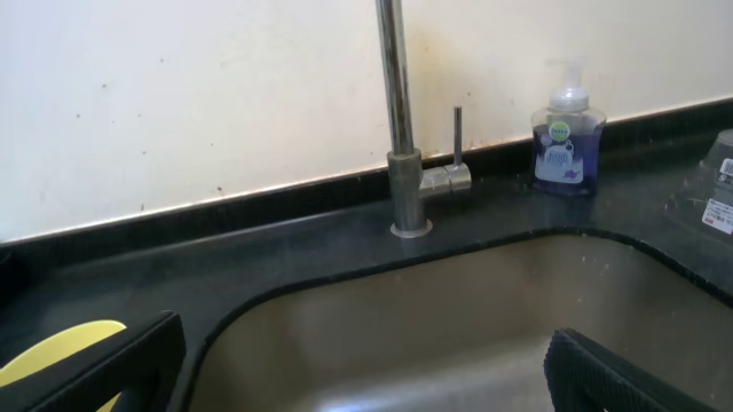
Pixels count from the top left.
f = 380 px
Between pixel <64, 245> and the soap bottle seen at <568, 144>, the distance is 19.1 inches.
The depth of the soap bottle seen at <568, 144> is 13.0 inches.
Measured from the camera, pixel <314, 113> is 13.8 inches away.
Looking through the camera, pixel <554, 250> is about 12.2 inches away.
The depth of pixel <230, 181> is 14.5 inches.
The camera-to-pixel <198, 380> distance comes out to 9.5 inches.
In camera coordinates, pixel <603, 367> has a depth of 3.0 inches.
